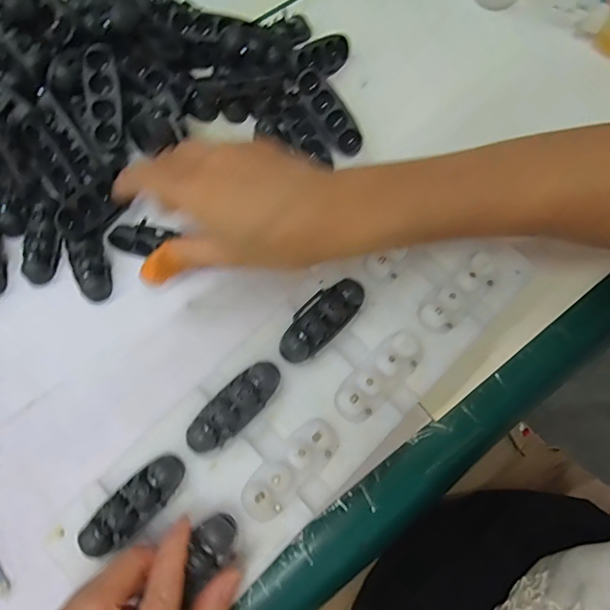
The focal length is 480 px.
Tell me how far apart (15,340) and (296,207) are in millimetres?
208

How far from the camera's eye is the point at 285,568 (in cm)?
27.6

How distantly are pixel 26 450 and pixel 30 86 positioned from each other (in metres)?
0.24

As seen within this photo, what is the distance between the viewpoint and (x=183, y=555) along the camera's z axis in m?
0.23

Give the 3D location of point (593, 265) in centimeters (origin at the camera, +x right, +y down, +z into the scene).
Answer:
(17.9, -2.5, 30.0)

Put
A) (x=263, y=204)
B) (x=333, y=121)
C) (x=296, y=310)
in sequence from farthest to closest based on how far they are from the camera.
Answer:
1. (x=333, y=121)
2. (x=296, y=310)
3. (x=263, y=204)

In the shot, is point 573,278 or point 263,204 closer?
point 263,204

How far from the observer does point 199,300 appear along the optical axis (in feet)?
1.05

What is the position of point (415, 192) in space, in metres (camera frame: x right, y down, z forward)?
(0.058, -0.058, 0.251)

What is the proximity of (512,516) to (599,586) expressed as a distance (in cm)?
19.1

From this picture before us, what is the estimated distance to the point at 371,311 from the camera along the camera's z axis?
11.79 inches

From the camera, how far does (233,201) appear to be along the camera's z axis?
252 millimetres

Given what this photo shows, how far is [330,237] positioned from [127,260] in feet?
0.50

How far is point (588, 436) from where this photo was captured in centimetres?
116.4

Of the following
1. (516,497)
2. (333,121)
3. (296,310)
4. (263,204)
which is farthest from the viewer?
(516,497)

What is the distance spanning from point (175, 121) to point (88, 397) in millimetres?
187

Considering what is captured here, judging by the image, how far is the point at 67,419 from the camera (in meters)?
0.30

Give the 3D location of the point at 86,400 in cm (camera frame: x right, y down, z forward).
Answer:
(-13.7, 6.0, 30.3)

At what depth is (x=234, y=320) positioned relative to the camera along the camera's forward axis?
31.3 centimetres

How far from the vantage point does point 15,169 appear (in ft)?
1.02

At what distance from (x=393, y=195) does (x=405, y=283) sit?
0.07m

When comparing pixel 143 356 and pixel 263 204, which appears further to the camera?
pixel 143 356

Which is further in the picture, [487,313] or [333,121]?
[333,121]
